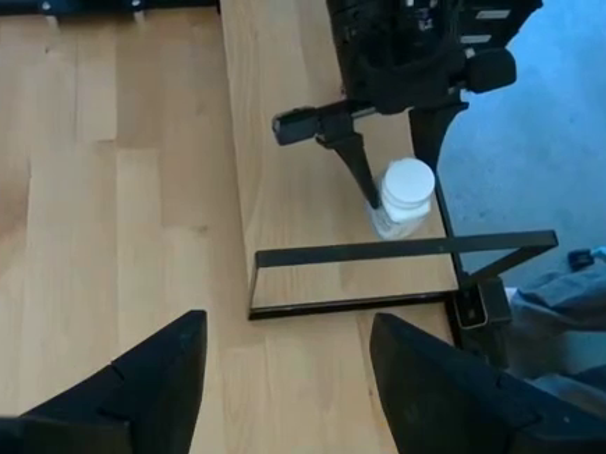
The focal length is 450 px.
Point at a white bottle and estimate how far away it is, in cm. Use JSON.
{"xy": [408, 176], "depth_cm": 37.4}
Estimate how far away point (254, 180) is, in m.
0.462
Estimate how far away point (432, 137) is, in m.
0.370
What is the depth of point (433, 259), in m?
0.440
